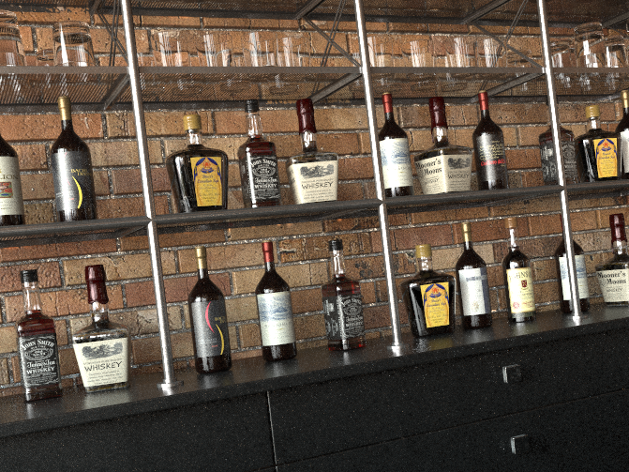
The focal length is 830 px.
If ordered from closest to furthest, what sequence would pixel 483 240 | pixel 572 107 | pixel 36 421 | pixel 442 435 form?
pixel 36 421 < pixel 442 435 < pixel 483 240 < pixel 572 107

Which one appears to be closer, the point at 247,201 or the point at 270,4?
the point at 247,201

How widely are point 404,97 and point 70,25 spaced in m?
1.02

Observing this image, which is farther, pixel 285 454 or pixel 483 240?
pixel 483 240

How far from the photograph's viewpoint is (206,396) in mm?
1639

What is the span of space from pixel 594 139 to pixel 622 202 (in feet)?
1.44

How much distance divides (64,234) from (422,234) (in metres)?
1.03

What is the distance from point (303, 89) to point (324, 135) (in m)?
0.19

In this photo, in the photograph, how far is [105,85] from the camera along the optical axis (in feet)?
7.02

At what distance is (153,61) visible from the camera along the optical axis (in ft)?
6.73

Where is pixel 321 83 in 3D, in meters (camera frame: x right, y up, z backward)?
(0.02, 0.39, -2.18)

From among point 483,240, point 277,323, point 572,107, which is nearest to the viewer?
point 277,323

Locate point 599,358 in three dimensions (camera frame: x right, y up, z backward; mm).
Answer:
(728, -314, -2093)

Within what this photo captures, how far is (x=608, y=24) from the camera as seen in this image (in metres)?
2.80

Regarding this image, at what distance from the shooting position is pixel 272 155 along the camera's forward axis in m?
2.05

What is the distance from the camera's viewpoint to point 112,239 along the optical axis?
211cm

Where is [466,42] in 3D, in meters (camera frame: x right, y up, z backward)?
(0.40, 0.51, -2.22)

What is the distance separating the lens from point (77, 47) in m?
1.82

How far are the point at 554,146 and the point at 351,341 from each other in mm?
772

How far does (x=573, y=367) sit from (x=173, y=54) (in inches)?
48.2

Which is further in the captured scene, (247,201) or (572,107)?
(572,107)

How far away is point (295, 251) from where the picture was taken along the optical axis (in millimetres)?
2304

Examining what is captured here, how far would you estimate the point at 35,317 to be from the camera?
1801 mm
